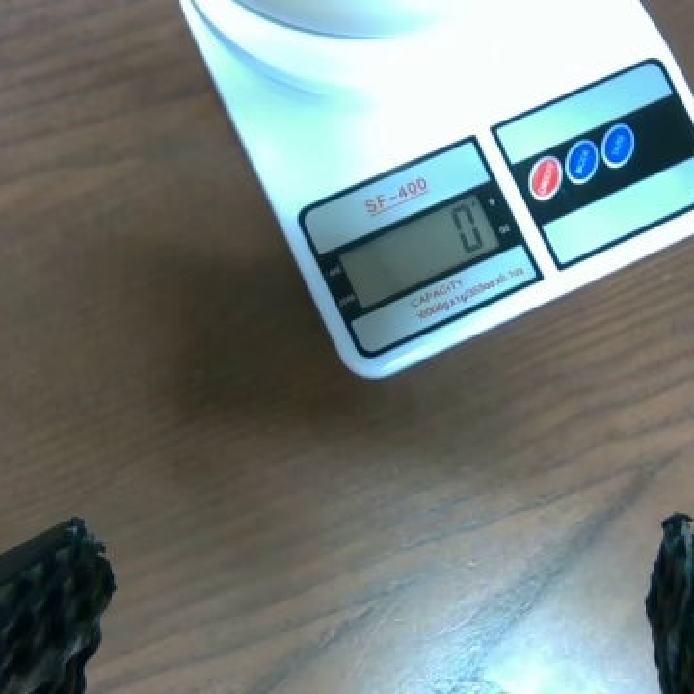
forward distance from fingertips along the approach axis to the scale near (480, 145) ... 15.4 centimeters
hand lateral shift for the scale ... 3.3 centimeters to the right
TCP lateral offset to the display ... 2.1 centimeters to the right
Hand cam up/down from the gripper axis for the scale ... up
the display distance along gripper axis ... 13.6 centimeters
